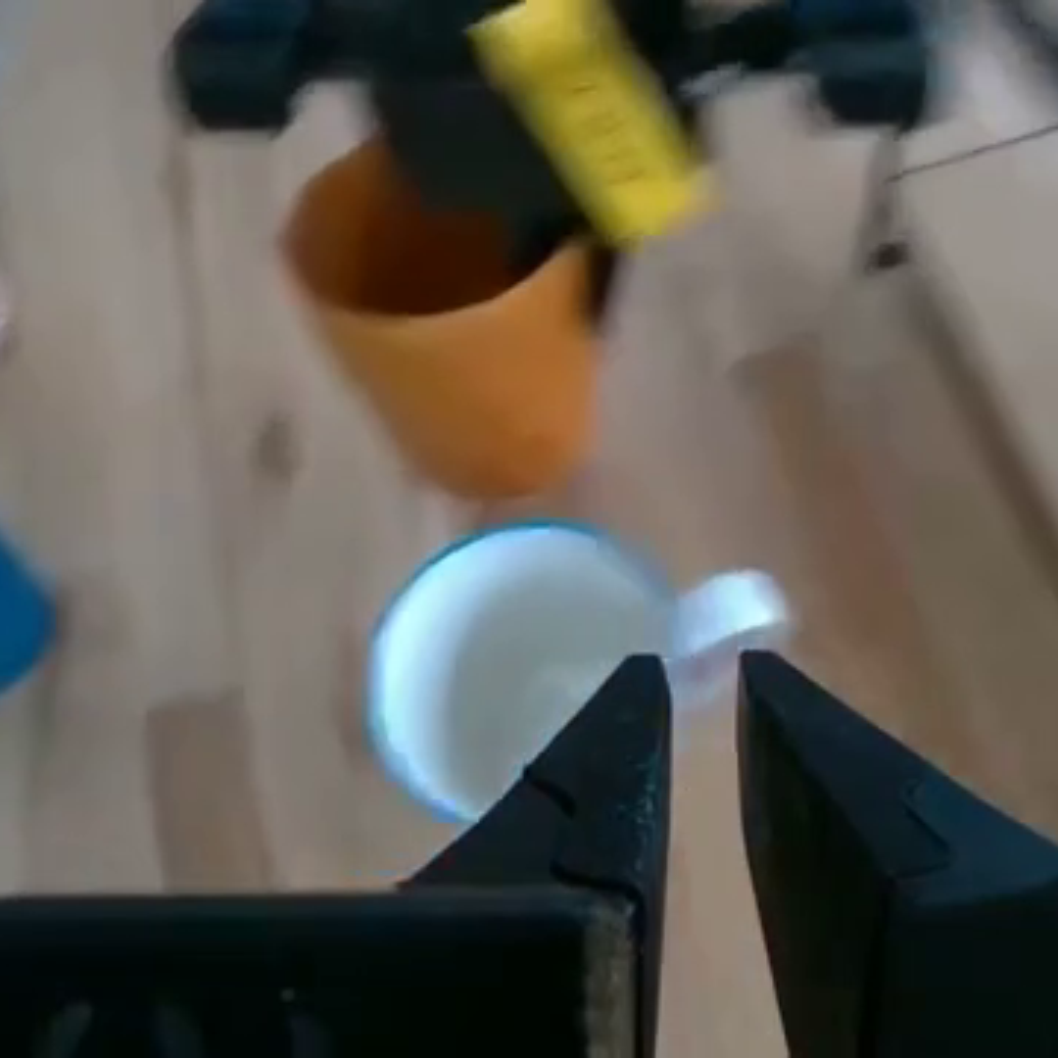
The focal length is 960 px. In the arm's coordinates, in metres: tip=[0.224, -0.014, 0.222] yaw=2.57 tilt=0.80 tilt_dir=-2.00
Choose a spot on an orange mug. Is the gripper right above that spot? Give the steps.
Orange mug: pixel (462, 339)
Going straight down, the gripper lands at: (742, 875)
Gap right in the picture ≈ -0.065 m
Gap up in the picture ≈ 0.122 m
Picture right, in the arm's axes = (cos(yaw), sin(yaw)) = (cos(2.57), sin(2.57)) = (-0.841, 0.541)
Picture up, in the arm's axes = (-sin(yaw), cos(yaw)) = (-0.541, -0.841)
Move = gap right * picture right + gap up * picture up = -0.065 * (-0.841, 0.541) + 0.122 * (-0.541, -0.841) = (-0.011, -0.138) m
New position = tip + move = (0.224, -0.014) + (-0.011, -0.138) = (0.213, -0.152) m
Length of the move = sqrt((-0.011)^2 + (-0.138)^2) = 0.138 m
Lined up (within 0.02 m)? 0.138 >= 0.02, so no
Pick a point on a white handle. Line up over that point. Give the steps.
White handle: pixel (730, 615)
Going straight down, the gripper lands at: (742, 875)
Gap right in the picture ≈ 0.001 m
Gap up in the picture ≈ 0.059 m
Picture right, in the arm's axes = (cos(yaw), sin(yaw)) = (cos(2.57), sin(2.57)) = (-0.841, 0.541)
Picture up, in the arm's axes = (-sin(yaw), cos(yaw)) = (-0.541, -0.841)
Move = gap right * picture right + gap up * picture up = 0.001 * (-0.841, 0.541) + 0.059 * (-0.541, -0.841) = (-0.033, -0.049) m
New position = tip + move = (0.224, -0.014) + (-0.033, -0.049) = (0.191, -0.063) m
Length of the move = sqrt((-0.033)^2 + (-0.049)^2) = 0.059 m
Lined up before moving (within 0.02 m)? 0.059 >= 0.02, so no
